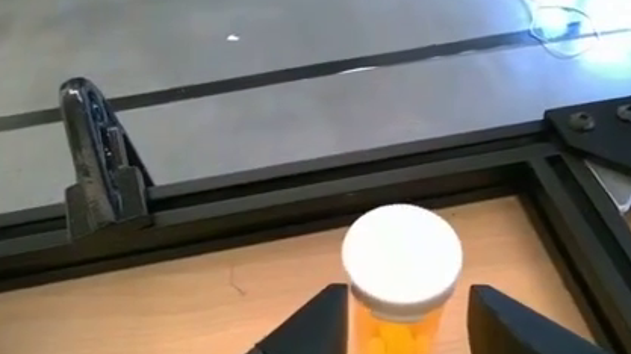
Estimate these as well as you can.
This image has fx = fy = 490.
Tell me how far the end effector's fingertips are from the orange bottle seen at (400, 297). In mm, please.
10 millimeters
